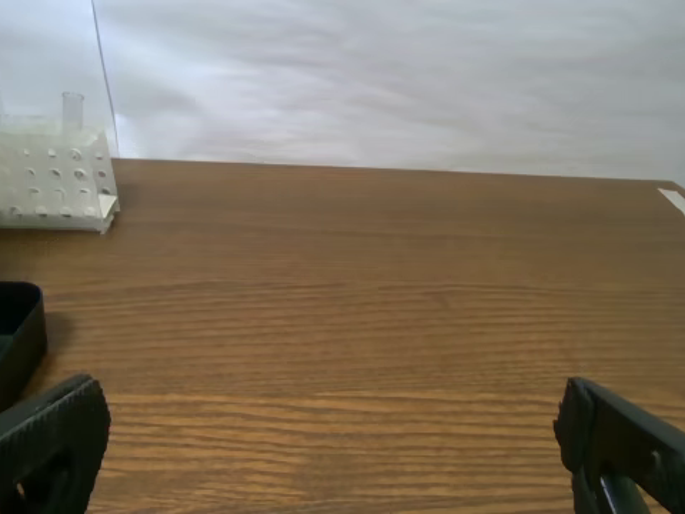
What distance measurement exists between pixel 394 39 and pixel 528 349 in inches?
15.09

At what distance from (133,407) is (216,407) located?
1.96 inches

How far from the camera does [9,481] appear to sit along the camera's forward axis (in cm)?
6.8

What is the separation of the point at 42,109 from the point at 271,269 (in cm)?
37.1

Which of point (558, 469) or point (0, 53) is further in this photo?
point (0, 53)

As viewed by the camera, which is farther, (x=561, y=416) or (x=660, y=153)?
(x=660, y=153)

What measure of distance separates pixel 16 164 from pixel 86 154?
62 mm

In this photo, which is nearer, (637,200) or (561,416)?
(561,416)

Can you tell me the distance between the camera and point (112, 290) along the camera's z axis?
37.2 centimetres

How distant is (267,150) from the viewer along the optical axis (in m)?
0.61

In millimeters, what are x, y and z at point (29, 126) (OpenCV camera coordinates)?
(-283, -118, 412)

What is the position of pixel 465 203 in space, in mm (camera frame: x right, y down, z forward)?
(148, -64, 566)

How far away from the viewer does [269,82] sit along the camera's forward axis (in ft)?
1.84

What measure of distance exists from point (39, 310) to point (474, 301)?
0.33 m

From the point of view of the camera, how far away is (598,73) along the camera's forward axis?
1.934 ft

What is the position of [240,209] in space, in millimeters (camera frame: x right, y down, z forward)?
(-111, -52, 505)

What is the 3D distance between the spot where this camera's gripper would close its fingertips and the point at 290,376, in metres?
0.23

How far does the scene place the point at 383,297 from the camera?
1.308ft

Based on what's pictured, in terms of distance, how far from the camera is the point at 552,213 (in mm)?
565

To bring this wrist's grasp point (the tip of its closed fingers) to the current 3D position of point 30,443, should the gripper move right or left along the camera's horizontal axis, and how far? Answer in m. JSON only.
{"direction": "left", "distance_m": 0.048}

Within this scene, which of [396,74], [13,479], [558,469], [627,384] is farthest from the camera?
[396,74]

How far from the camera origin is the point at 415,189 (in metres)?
0.59

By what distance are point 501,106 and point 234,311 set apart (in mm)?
442

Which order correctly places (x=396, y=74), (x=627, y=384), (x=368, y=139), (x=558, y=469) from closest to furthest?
(x=558, y=469)
(x=627, y=384)
(x=396, y=74)
(x=368, y=139)

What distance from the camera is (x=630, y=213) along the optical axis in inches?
23.07

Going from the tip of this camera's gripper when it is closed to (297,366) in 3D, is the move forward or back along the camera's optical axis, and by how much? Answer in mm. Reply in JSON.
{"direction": "forward", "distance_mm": 226}

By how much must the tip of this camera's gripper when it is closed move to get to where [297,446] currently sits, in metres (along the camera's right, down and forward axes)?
(-0.025, 0.081, 0.174)
